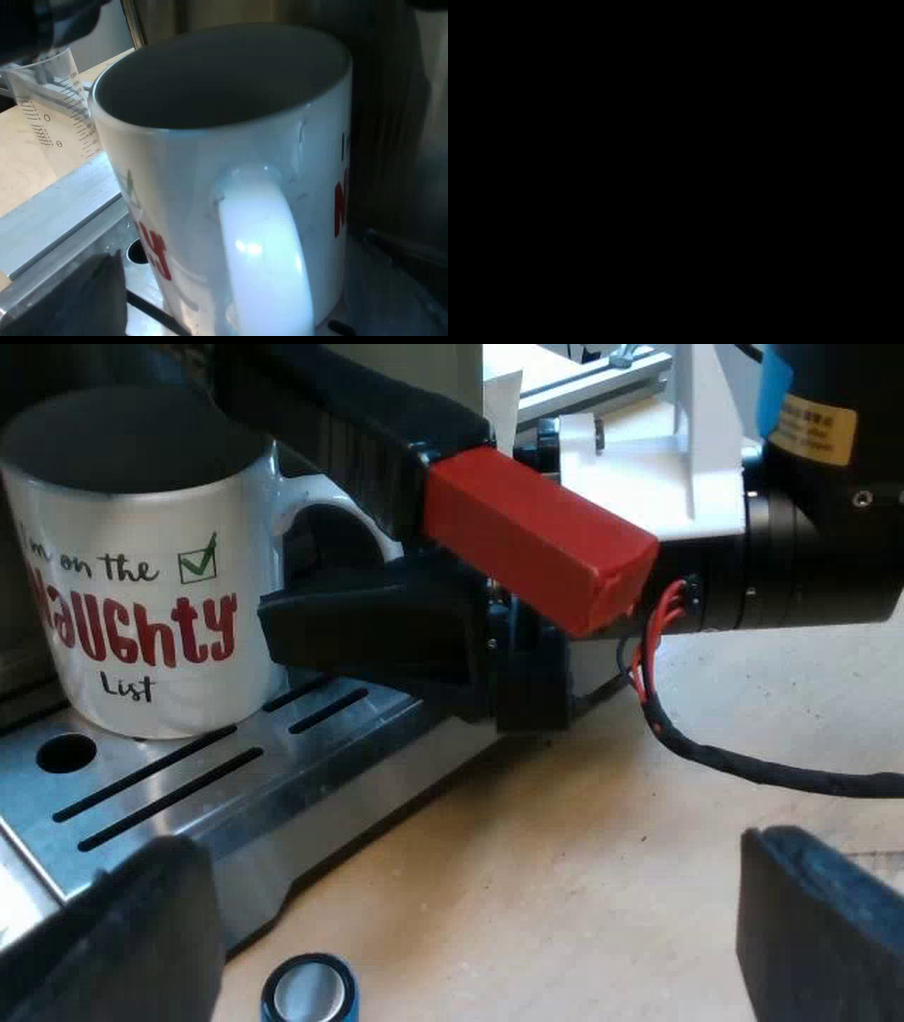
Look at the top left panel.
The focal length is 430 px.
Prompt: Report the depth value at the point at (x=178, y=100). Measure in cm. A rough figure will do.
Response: From the lens, the point at (x=178, y=100) is about 16 cm away.

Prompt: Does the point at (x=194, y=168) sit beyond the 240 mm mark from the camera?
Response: No.

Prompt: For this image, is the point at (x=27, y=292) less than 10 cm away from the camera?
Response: No.

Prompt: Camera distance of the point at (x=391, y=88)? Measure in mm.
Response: The depth of the point at (x=391, y=88) is 156 mm.

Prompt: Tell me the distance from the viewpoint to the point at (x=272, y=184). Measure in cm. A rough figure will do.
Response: The depth of the point at (x=272, y=184) is 10 cm.

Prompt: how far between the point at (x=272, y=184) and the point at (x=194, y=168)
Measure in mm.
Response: The direct distance between the point at (x=272, y=184) and the point at (x=194, y=168) works out to 19 mm.

